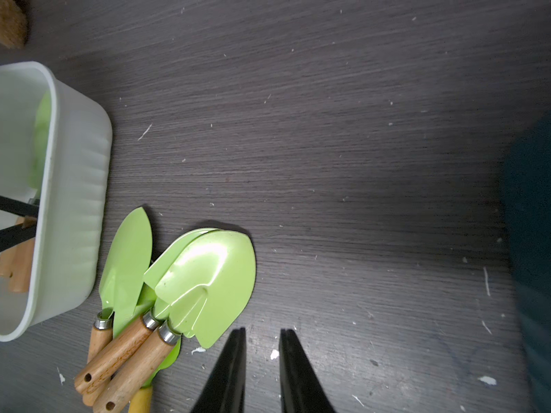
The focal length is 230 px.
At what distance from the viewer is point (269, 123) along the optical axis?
199 mm

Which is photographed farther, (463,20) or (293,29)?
(293,29)

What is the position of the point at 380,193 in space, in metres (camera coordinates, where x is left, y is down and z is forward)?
(-0.075, -0.009, 0.170)

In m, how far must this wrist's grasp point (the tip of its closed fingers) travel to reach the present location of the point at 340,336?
0.10

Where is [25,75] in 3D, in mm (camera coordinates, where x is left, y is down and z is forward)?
(251, -123, 224)

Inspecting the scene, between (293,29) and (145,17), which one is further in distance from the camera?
(145,17)

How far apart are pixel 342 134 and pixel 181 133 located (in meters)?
0.15

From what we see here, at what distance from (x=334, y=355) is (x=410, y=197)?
0.12 meters

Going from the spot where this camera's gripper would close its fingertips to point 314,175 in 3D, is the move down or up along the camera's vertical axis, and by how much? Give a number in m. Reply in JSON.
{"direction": "up", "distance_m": 0.075}

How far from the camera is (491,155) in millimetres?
151

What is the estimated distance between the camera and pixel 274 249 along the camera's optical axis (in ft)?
0.64

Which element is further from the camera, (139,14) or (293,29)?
(139,14)

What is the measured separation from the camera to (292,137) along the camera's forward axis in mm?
193

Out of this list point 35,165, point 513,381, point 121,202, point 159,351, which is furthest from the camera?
point 35,165

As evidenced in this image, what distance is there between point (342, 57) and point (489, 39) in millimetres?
90

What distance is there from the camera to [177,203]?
22.7 cm

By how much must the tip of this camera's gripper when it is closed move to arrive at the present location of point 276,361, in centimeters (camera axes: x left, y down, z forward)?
(-0.4, 6.6, 9.3)

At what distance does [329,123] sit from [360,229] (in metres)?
0.08

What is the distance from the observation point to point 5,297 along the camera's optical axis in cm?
24.8

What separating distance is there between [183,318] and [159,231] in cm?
8.4

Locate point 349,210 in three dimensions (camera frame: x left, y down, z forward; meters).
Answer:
(-0.055, 0.003, 0.176)

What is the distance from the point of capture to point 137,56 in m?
0.25

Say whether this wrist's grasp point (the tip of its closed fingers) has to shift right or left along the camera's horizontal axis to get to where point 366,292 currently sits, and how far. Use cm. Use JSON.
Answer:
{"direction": "right", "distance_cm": 6.9}

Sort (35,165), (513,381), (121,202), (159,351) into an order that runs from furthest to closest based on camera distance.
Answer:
(35,165)
(121,202)
(159,351)
(513,381)

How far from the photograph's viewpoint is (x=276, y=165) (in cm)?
19.6

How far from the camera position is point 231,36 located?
21.5 cm

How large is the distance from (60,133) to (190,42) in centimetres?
14.5
